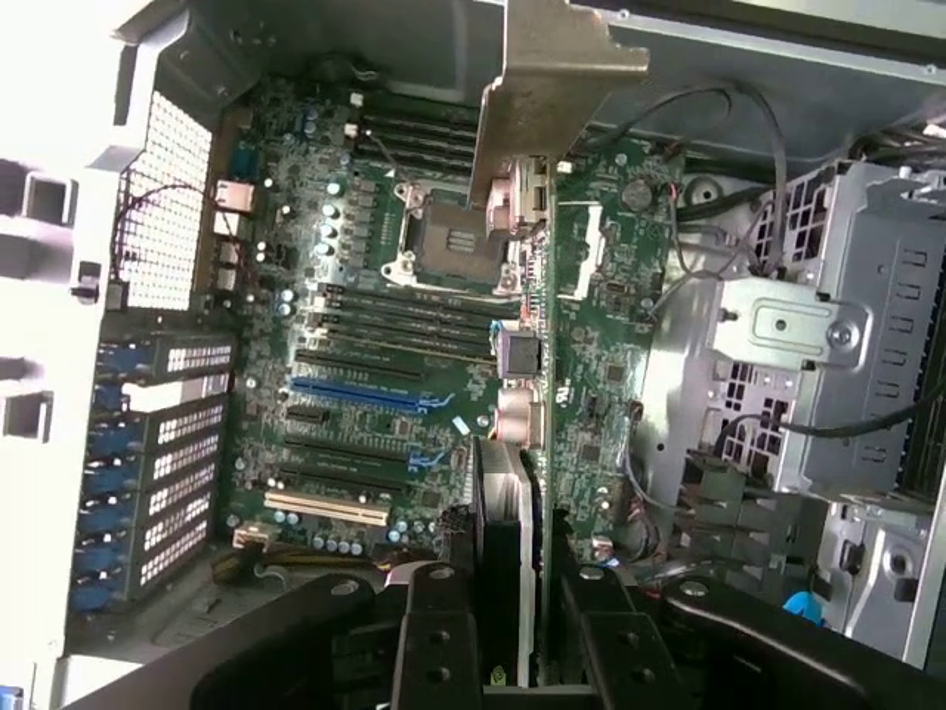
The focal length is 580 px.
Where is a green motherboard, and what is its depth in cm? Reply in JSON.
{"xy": [376, 289], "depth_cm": 40.5}
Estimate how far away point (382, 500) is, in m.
0.41
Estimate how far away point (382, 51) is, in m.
0.35
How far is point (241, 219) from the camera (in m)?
0.38
